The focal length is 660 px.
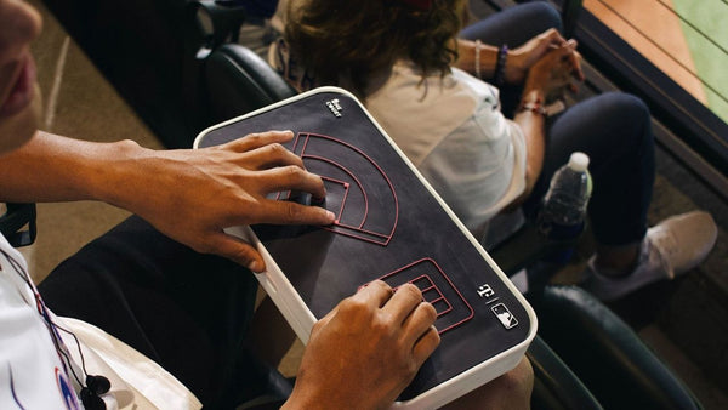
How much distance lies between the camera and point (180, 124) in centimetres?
161

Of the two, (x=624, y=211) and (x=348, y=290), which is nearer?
(x=348, y=290)

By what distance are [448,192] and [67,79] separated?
144cm

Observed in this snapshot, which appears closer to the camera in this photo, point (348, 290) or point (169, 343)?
point (348, 290)

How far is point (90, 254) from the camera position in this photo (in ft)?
3.10

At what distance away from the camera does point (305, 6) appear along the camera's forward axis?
111 cm

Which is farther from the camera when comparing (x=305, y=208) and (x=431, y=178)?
(x=431, y=178)

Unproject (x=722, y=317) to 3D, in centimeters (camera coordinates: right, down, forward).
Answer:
(89, 28, 165)

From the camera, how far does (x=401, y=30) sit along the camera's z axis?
3.64 feet

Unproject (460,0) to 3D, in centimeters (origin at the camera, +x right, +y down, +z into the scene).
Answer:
(17, -36, 115)

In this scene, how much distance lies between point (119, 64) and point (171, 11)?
0.67 m

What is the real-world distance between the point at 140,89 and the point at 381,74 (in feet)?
3.05

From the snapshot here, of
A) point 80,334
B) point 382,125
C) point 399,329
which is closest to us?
point 399,329

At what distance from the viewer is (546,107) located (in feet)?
5.10

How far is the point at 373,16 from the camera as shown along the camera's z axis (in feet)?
3.54

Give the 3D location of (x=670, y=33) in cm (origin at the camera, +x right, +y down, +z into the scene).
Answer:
(71, -40, 153)

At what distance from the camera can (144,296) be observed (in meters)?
0.92

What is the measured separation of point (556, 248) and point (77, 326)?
33.9 inches

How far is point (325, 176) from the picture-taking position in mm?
860

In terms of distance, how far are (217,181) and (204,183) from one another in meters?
0.02

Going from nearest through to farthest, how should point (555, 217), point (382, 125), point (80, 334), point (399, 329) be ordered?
point (399, 329) → point (80, 334) → point (382, 125) → point (555, 217)

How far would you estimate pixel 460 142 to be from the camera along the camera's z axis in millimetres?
1101

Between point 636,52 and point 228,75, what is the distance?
1.01m
